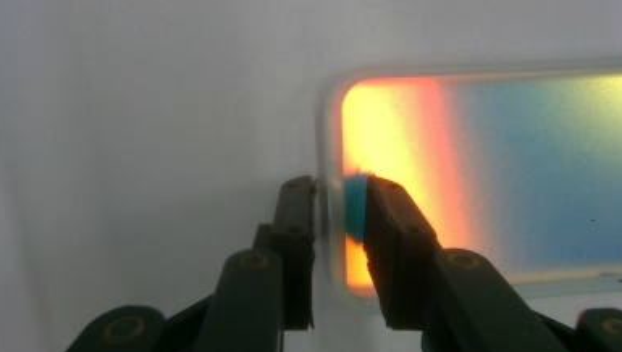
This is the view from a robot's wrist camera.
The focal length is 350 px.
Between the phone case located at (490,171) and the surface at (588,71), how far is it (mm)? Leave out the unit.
46
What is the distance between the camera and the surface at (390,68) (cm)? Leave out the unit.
10.9
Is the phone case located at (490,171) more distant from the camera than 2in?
Yes
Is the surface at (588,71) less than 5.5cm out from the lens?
No
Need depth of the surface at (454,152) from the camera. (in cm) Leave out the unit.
11.5
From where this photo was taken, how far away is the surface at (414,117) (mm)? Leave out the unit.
112
